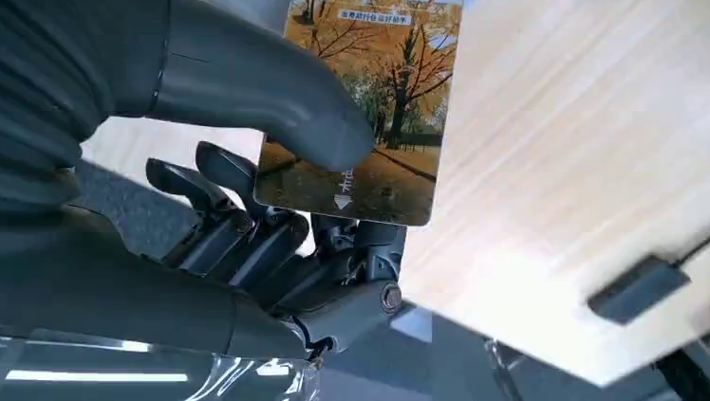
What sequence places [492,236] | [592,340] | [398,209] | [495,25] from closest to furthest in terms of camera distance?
[398,209]
[495,25]
[492,236]
[592,340]

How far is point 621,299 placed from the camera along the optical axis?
13.16 inches

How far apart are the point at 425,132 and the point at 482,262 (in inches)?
8.08

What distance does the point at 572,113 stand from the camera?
0.224 metres

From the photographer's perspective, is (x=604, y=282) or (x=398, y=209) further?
(x=604, y=282)

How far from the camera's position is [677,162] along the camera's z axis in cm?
26.5

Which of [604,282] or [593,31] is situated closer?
[593,31]

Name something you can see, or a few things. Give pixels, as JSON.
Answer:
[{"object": "card", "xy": [359, 98]}]

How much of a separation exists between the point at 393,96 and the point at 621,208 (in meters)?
0.248

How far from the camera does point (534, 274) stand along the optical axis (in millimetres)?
319

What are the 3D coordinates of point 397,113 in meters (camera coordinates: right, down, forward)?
(0.012, -0.025, 0.117)

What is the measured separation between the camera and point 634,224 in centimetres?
29.9

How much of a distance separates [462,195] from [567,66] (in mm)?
89

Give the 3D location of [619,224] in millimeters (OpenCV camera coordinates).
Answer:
(195, 18, 296)

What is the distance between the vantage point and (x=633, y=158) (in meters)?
0.256

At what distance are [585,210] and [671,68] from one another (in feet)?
0.334

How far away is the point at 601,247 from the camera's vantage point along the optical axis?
31.1 centimetres

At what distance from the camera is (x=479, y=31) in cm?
18.3
